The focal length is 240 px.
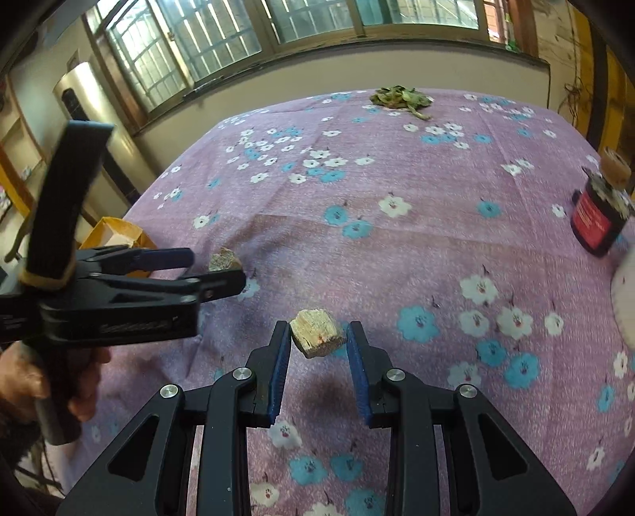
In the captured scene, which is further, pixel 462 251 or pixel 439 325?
pixel 462 251

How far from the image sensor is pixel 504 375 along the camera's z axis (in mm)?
99

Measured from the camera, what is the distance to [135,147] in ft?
4.41

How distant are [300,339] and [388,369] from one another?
0.146ft

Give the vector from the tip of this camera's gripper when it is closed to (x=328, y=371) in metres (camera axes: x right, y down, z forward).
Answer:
(0.006, 0.026, 0.005)

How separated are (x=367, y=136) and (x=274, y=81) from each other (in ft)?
3.49

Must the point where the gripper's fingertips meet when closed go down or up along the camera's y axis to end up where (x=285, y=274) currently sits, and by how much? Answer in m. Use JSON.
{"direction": "up", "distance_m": 0.029}

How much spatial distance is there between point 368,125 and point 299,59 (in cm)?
95.2

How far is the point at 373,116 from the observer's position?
0.33 metres

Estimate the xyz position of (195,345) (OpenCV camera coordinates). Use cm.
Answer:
(-9.4, 6.3, 16.8)

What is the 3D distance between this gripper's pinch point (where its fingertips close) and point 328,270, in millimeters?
58

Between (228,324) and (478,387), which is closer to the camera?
(478,387)

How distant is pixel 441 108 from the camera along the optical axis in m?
0.31

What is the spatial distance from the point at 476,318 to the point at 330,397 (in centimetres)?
10.1

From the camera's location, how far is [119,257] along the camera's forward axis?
0.14 m

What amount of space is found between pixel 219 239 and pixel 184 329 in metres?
0.15

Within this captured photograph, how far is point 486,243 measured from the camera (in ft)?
0.50

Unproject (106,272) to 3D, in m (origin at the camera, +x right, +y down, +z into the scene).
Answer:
(-0.151, 0.005, 0.129)

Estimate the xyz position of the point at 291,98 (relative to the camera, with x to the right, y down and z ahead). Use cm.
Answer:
(-12.5, -85.7, 104.3)

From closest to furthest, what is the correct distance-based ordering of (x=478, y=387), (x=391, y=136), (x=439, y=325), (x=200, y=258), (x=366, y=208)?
(x=478, y=387), (x=439, y=325), (x=366, y=208), (x=200, y=258), (x=391, y=136)

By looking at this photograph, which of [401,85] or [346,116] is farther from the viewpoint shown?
[401,85]

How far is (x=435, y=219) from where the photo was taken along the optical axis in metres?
0.18

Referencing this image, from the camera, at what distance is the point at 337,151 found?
0.929 feet

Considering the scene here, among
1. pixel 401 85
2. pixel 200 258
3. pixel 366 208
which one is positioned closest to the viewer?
pixel 366 208

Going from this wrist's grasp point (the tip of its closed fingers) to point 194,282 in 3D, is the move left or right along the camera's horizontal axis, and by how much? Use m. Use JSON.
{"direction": "left", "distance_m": 0.070}

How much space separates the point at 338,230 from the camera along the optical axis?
0.648 ft

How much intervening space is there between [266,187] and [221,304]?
0.501ft
